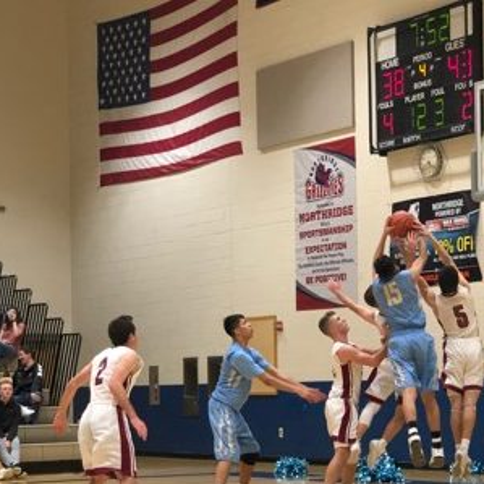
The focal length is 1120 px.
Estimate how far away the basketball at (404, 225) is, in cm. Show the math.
Edges: (387, 224), (417, 224)
Real size ≈ 28.6 cm
Apparent size = 417 - 387 = 30 px
Depth = focal length * real size / apparent size = 1120 * 28.6 / 30 = 1067.7 cm
